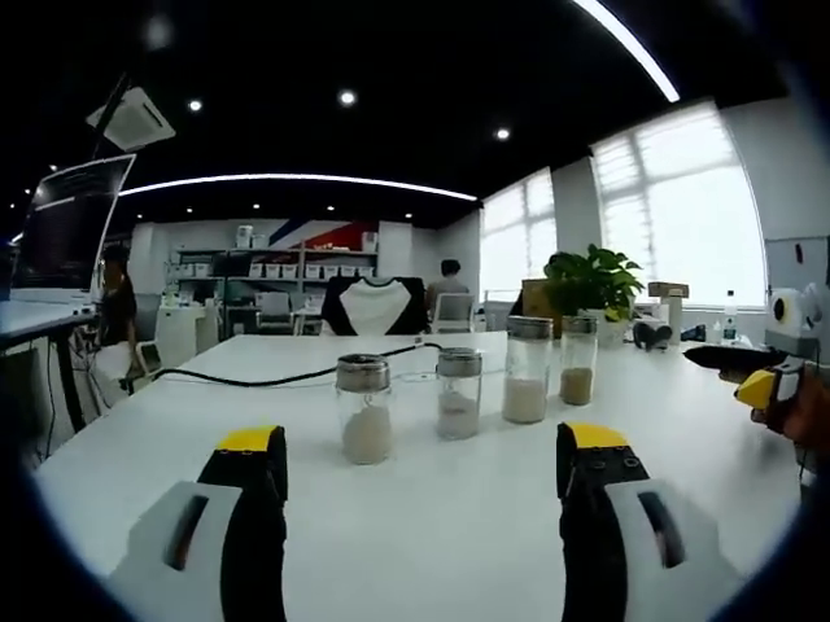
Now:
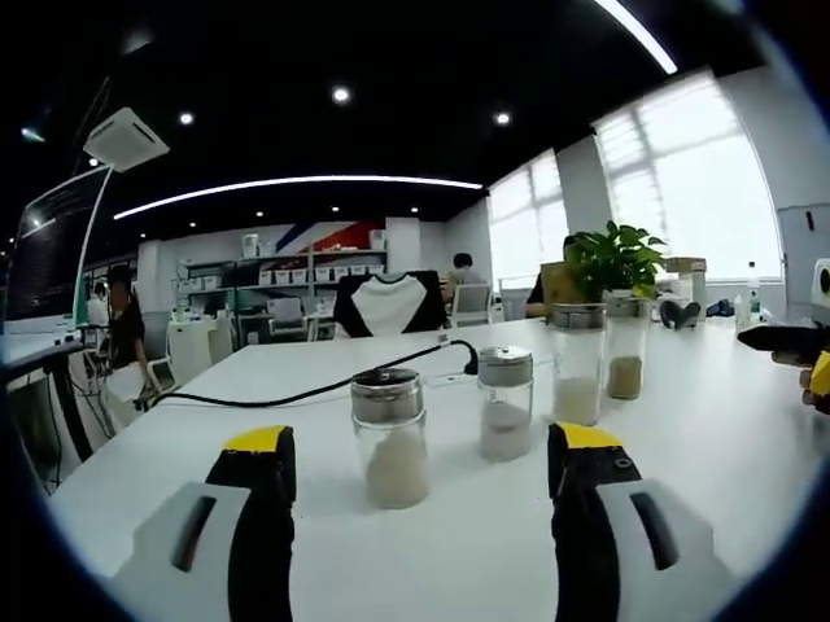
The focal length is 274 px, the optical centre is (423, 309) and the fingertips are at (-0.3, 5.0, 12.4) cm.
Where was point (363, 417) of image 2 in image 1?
[344, 386]
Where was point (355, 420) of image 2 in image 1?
[338, 390]
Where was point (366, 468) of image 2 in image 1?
[343, 429]
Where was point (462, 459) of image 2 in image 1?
[422, 435]
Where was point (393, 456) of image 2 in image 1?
[365, 424]
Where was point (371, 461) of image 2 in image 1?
[348, 424]
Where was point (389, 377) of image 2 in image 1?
[366, 359]
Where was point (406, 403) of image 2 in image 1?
[377, 378]
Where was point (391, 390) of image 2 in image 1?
[366, 366]
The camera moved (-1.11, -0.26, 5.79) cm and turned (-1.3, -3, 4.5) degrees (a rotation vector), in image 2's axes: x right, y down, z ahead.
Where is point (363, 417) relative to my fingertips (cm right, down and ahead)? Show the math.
Match in image 1: (344, 386)
Lens distortion: too large to triangulate
Depth by eye ≈ 14.6 cm
Right of the camera ≈ -3.4 cm
Down from the camera ≈ 6.2 cm
From the fingertips = (right, down, depth) - fingertips = (-3.4, 6.2, 14.6) - (-0.3, 5.0, 12.4) = (-3.1, 1.2, 2.2) cm
Would the fingertips close on that exact spot? no
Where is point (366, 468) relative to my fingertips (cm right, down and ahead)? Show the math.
Match in image 1: (343, 429)
Lens distortion: too large to triangulate
Depth by eye ≈ 15.0 cm
Right of the camera ≈ -3.6 cm
Down from the camera ≈ 10.1 cm
From the fingertips = (right, down, depth) - fingertips = (-3.6, 10.1, 15.0) - (-0.3, 5.0, 12.4) = (-3.3, 5.1, 2.6) cm
Would the fingertips close on that exact spot? no
